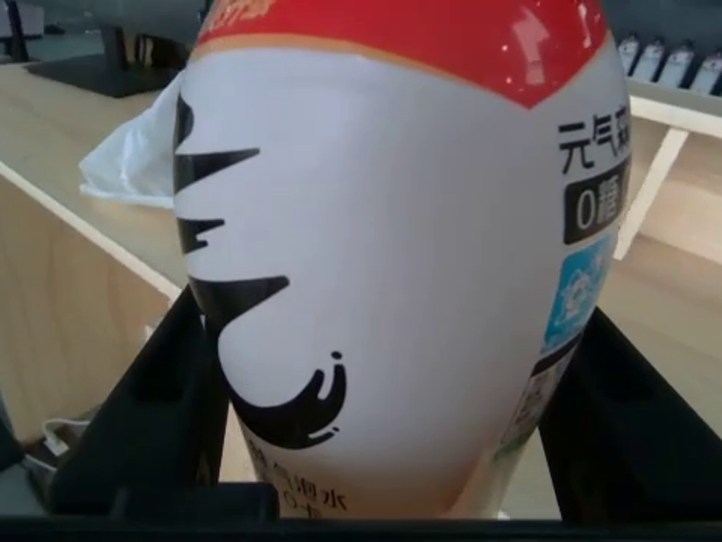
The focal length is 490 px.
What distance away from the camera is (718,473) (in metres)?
0.069

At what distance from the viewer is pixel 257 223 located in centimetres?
6.7

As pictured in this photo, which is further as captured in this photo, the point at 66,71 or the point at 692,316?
the point at 66,71

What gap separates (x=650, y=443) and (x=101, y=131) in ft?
2.776

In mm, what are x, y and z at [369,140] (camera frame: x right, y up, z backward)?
(1, 15, -59)

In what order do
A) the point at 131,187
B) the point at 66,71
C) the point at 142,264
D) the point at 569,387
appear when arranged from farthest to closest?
the point at 66,71, the point at 131,187, the point at 142,264, the point at 569,387

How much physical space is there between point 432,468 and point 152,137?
0.677m

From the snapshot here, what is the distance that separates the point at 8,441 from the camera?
1322 mm

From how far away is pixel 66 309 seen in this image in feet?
4.246

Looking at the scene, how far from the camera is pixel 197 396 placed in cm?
8.2

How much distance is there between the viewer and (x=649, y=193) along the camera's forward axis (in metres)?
0.569

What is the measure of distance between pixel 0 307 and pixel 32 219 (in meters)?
0.240

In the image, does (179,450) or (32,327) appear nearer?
(179,450)

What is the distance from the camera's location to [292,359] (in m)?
0.073

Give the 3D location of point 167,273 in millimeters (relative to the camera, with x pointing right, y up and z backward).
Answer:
(-181, -2, -459)

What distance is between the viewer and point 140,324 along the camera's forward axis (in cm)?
149.8

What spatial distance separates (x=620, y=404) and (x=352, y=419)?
0.043 m

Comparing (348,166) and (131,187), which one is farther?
(131,187)

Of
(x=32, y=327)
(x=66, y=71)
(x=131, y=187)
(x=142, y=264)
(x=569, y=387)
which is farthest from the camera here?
(x=32, y=327)

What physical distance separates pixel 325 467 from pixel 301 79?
0.059m

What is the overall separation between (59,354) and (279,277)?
153.2cm

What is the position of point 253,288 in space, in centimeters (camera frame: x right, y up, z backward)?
(-1.5, -0.3, -7.1)

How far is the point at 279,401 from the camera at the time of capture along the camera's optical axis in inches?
3.07
